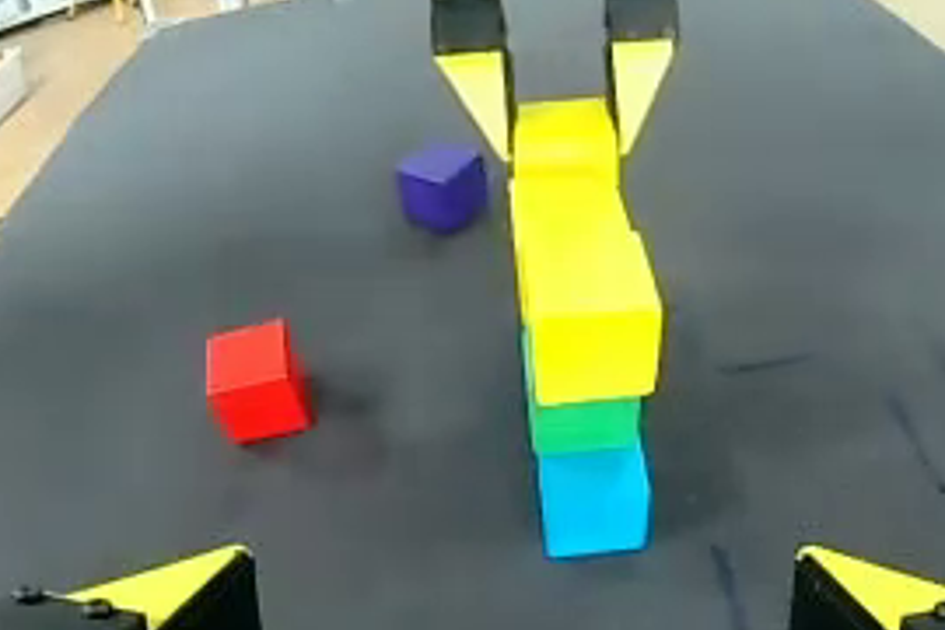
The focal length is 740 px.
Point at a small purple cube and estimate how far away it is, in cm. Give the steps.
Pixel: (439, 183)
Edge pixels: (441, 145), (441, 232)
Size in the image = 232 - 145 = 87 px
True size ≈ 4.1 cm
Depth = focal length × true size / size in the image = 740 × 4.1 / 87 = 34.9 cm
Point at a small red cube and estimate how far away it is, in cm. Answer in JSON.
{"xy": [260, 397], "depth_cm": 24.1}
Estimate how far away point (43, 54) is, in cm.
304.8
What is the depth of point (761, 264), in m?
0.316
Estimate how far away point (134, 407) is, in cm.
26.7
